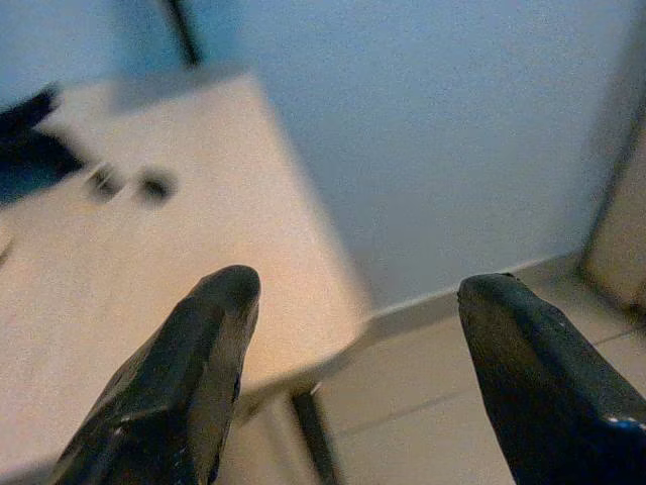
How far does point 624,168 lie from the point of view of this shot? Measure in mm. Its depth is about 860 mm.
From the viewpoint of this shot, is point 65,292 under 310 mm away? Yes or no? yes
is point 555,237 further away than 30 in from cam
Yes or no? yes
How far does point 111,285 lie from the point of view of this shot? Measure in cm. Roughly 21.4 cm.
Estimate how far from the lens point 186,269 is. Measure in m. Maybe 0.217 m.
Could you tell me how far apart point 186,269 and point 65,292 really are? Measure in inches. Just about 2.5 in.
